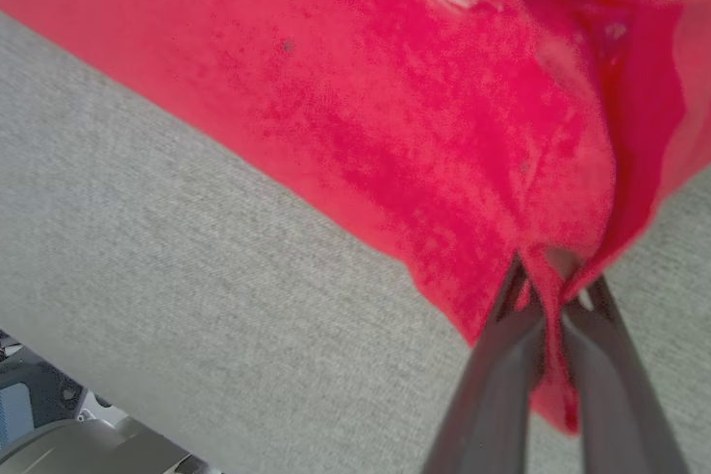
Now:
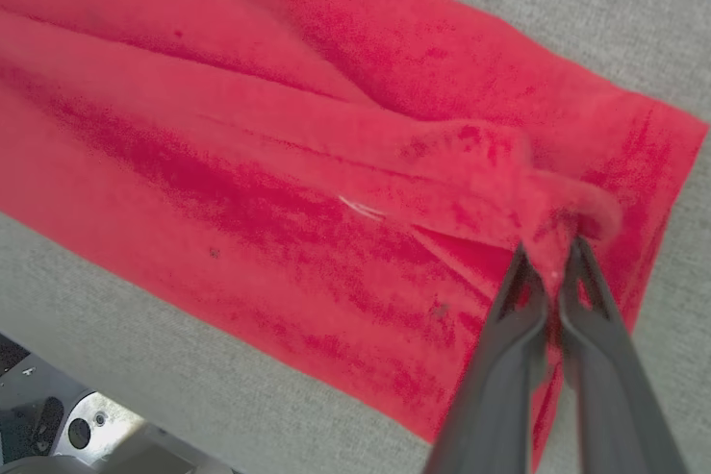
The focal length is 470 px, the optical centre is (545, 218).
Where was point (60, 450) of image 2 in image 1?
[88, 408]
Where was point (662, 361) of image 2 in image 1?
out of view
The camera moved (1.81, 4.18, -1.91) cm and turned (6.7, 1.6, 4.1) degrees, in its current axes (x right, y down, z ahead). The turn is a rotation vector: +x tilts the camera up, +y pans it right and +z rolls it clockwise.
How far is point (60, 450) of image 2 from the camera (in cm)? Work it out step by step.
In image 1: (88, 408)
Lens distortion: too large to triangulate
Estimated depth ~ 38.2 cm
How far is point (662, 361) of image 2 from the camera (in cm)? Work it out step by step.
In image 1: out of view, so can't triangulate
Estimated depth ~ 15.0 cm
